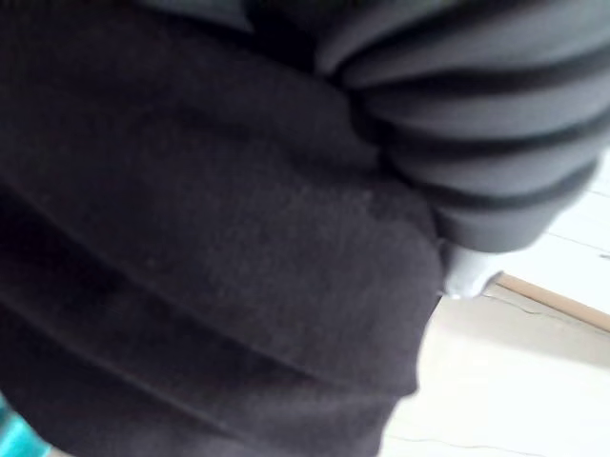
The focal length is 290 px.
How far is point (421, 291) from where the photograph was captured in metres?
0.07

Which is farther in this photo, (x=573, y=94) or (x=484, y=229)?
(x=484, y=229)

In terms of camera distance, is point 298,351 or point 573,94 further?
point 298,351

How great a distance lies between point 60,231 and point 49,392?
0.130 ft

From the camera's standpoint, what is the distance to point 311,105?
64mm

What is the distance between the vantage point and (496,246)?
7.0cm

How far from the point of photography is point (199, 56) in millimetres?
62

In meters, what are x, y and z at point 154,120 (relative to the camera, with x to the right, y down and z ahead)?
(-0.034, -0.025, 0.062)

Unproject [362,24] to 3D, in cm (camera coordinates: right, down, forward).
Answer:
(0.9, -3.8, 5.2)

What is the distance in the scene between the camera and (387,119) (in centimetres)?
6.2

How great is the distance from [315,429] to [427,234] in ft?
0.18

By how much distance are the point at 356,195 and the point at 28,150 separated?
7.3cm

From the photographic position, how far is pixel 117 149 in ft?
0.21

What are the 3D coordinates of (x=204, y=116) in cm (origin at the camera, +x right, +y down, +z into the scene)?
(-2.4, -2.7, 6.4)

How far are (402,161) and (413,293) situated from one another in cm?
3.3

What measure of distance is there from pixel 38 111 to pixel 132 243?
0.03 m

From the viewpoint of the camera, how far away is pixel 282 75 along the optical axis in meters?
0.06

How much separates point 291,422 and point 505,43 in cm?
8.3

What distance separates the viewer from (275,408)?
0.214 feet

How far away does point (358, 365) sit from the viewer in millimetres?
69
